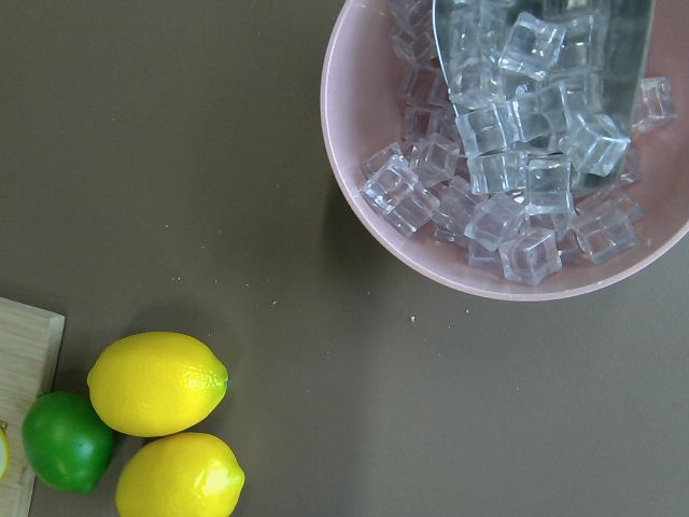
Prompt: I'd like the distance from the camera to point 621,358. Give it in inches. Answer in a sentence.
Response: Point 621,358 lies at roughly 13.1 in from the camera.

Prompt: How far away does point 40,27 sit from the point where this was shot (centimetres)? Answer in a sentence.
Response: Looking through the camera, point 40,27 is about 37.8 cm away.

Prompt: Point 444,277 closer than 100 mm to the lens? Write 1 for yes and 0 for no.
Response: 0

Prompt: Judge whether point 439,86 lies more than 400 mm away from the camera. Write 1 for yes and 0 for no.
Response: 0

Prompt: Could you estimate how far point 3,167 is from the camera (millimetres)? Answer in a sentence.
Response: The z-distance from the camera to point 3,167 is 384 mm.

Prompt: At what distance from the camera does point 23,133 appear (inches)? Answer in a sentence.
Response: Point 23,133 is at a depth of 15.0 in.

